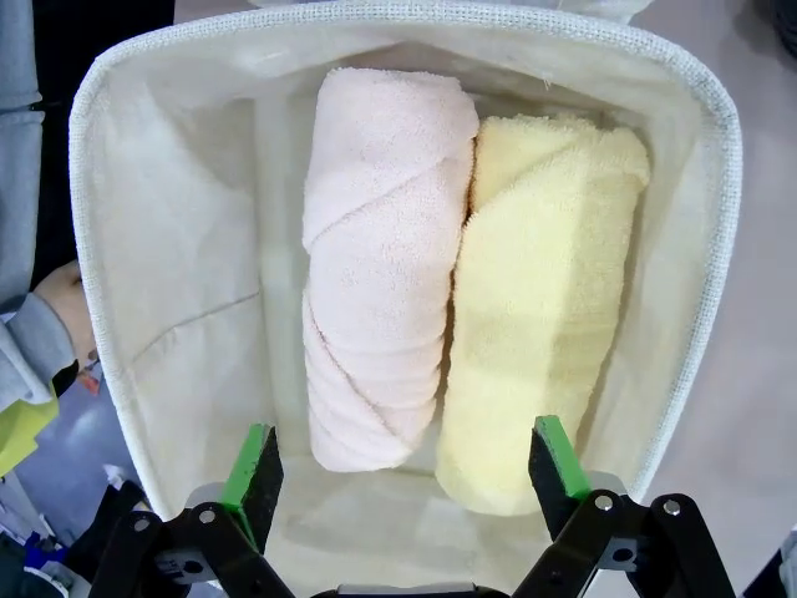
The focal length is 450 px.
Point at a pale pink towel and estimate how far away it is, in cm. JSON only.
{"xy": [374, 273], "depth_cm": 19.4}
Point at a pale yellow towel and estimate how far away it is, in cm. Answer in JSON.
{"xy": [536, 310], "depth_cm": 18.9}
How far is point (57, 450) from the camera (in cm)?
173.2
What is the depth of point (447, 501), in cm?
29.8
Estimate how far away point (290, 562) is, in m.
0.242
